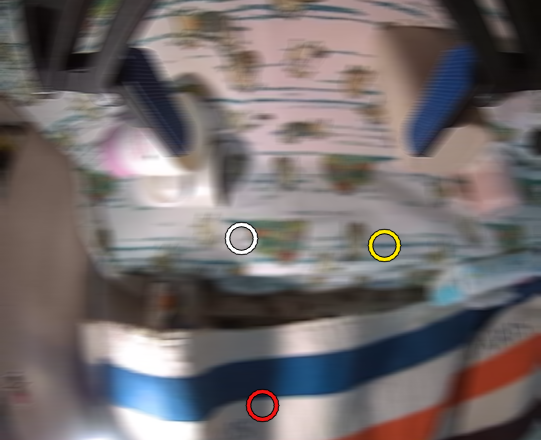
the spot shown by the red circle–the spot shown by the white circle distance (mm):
248
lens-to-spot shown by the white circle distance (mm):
347
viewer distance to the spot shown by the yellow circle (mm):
325
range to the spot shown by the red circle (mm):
310
